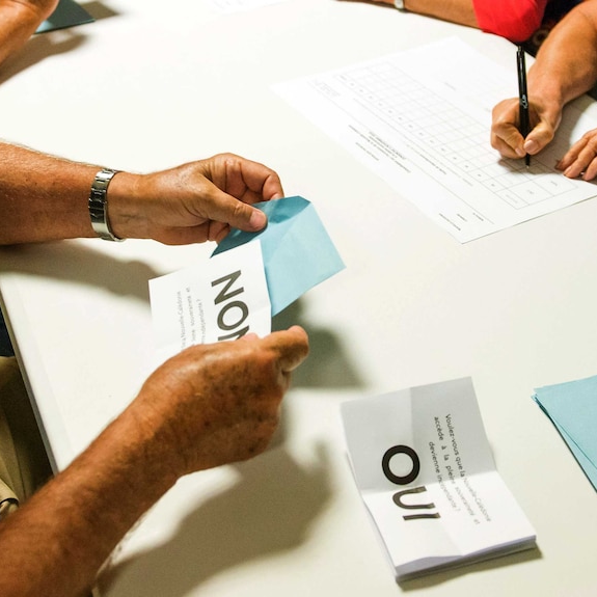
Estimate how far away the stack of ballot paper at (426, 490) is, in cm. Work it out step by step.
Edges: (396, 391), (468, 562)
Actual size: about 17.1 cm
Apparent size = sqrt((468 - 396)^2 + (562 - 391)^2) = 186 px
Focal length: about 730 px
Depth = focal length * actual size / apparent size = 730 * 17.1 / 186 = 67.1 cm
